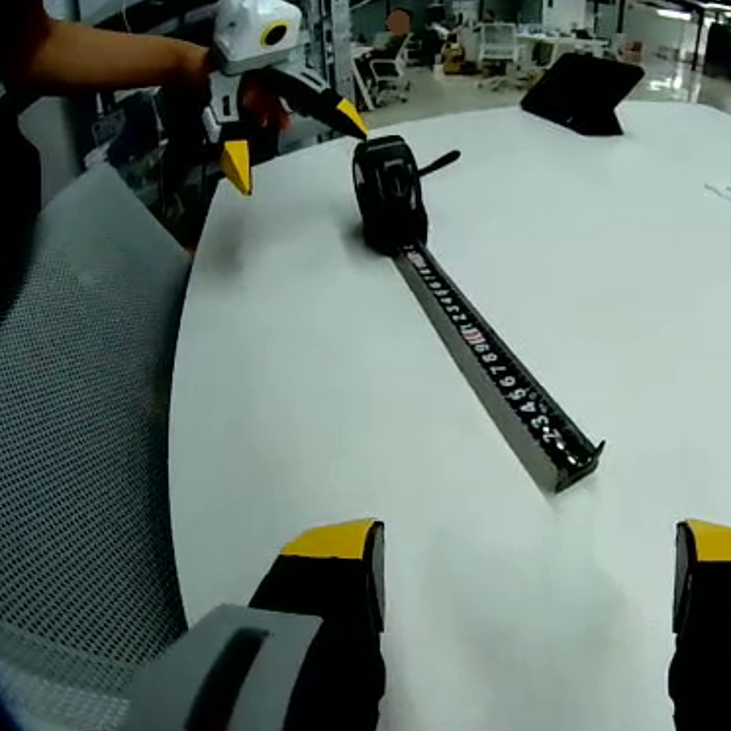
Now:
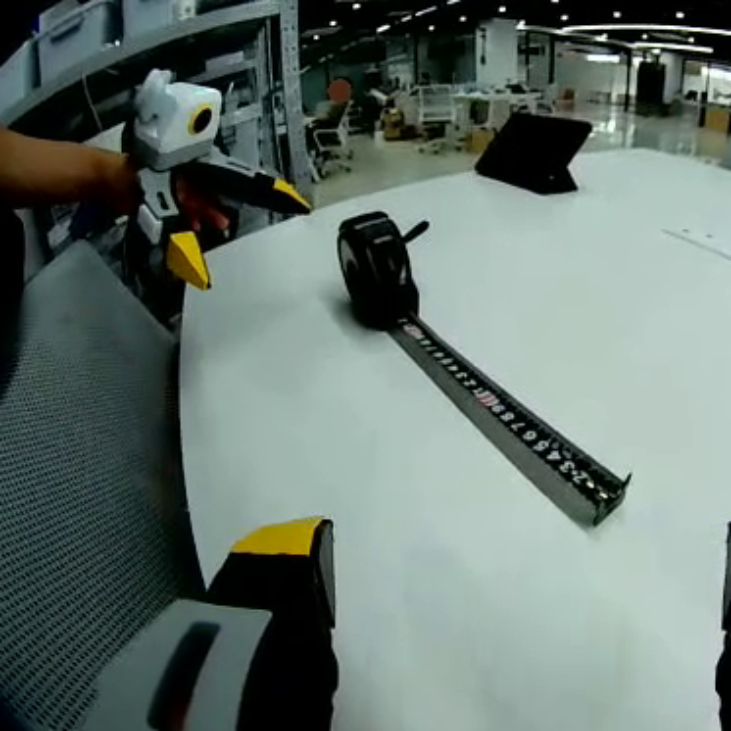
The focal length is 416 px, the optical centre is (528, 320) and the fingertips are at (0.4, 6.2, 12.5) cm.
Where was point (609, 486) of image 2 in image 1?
[580, 451]
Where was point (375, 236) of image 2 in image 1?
[386, 158]
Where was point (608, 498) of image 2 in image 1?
[576, 465]
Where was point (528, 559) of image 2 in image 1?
[480, 516]
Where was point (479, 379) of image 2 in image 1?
[470, 314]
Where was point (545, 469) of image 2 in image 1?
[516, 422]
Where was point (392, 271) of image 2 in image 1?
[400, 195]
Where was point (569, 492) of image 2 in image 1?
[535, 452]
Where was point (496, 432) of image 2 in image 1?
[475, 373]
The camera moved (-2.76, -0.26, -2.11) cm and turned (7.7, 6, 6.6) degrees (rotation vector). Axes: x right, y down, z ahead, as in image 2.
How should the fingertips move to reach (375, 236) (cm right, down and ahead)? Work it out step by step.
Match in image 1: (386, 158)
Lens distortion: too large to triangulate
Depth by eye ≈ 30.2 cm
Right of the camera ≈ -11.9 cm
Down from the camera ≈ -6.5 cm
From the fingertips = (right, down, depth) − fingertips = (-11.9, -6.5, 30.2) − (0.4, 6.2, 12.5) = (-12.3, -12.7, 17.7) cm
Between the fingers? no
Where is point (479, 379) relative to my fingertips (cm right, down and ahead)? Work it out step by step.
Match in image 1: (470, 314)
Lens distortion: small
With the camera's turn undone = (470, 314) rotated by (-7.7, -6, -6.6) degrees = (427, 380)
Parallax in x = 427 − 479 = -52 px
Pixels from centre = 427 − 528 = -101 px
Depth = (focal length × move right − pixels from centre × move ahead) ÷ parallax = (416 × (-2.76) − (-101) × (-2.11)) ÷ (-52) = (-1148.16 − 213.11) ÷ (-52) = -1361.27 ÷ (-52) = 26.2 cm
Right of the camera = (x − centre x) × depth ÷ focal length = (479 − 528) × 26.2 ÷ 416 = -3.1 cm
Down from the camera = (y − centre y) × depth ÷ focal length = (379 − 320) × 26.2 ÷ 416 = 3.7 cm
From the fingertips = (right, down, depth) − fingertips = (-3.1, 3.7, 26.2) − (0.4, 6.2, 12.5) = (-3.5, -2.5, 13.7) cm
Between the fingers? no
